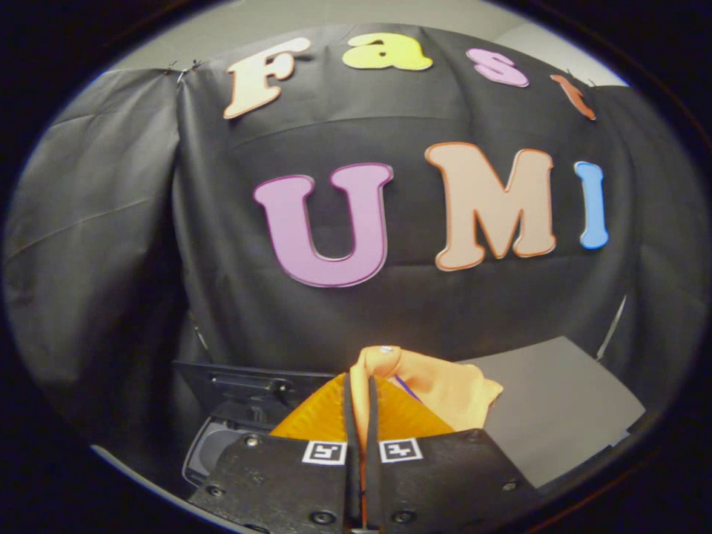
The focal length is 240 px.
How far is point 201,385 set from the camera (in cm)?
37.0

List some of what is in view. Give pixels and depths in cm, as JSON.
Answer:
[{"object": "washing machine", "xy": [232, 415], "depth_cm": 40.0}]

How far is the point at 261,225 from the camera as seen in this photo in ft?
1.730

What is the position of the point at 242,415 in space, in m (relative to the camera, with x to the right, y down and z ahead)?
(-0.255, 0.372, 0.396)

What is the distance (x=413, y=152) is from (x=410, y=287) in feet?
1.090

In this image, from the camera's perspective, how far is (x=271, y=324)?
604 mm

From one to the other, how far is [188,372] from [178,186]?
494 mm

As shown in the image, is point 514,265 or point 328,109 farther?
point 514,265

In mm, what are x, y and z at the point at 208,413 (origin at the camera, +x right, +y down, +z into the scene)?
(-366, 402, 402)

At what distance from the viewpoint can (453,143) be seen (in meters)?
0.412

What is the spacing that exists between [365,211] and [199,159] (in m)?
0.449

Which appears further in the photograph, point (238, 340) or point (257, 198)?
point (238, 340)

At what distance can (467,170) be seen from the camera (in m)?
0.423

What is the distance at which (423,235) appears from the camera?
48.4 cm

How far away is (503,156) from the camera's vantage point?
40.2cm

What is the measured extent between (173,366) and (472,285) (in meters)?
0.793

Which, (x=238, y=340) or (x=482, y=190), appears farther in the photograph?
(x=238, y=340)

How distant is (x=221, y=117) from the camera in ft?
1.395
